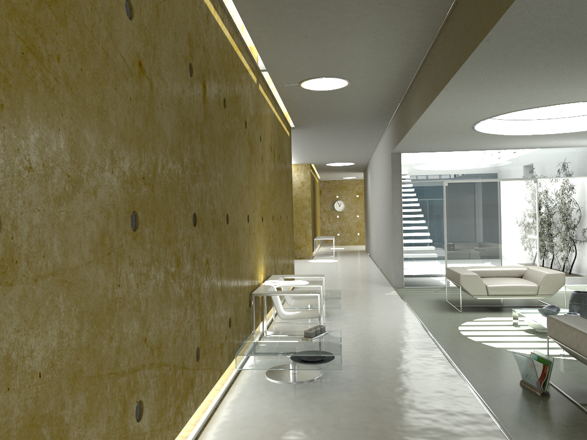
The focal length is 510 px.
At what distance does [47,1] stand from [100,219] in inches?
32.0

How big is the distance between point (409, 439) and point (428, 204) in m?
7.34

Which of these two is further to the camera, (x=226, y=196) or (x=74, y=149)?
(x=226, y=196)

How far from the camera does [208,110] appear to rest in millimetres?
3823

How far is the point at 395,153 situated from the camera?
401 inches

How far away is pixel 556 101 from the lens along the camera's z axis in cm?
576

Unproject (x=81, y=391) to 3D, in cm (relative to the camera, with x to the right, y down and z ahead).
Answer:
(-78, 63, 188)

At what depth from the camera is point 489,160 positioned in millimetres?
10033

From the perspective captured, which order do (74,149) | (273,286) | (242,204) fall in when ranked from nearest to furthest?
(74,149), (242,204), (273,286)

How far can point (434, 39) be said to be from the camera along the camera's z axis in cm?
534

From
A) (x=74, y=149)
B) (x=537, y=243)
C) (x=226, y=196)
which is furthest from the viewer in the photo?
(x=537, y=243)

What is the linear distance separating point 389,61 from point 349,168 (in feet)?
44.8

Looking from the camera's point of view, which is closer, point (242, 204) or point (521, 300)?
point (242, 204)

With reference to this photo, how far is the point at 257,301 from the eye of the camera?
5872mm

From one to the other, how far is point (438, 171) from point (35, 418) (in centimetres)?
943

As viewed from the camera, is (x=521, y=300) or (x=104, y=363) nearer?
(x=104, y=363)

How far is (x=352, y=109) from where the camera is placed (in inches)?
345

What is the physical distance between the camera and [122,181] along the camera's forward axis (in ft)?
7.46

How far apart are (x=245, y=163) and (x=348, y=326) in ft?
8.98

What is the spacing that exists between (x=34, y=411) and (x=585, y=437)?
324cm

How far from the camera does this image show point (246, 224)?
5.26 metres

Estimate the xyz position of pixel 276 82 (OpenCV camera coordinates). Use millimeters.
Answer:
(-238, -1877, 6922)

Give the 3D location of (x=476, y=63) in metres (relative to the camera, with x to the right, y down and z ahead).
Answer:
(1.53, -1.31, 4.25)
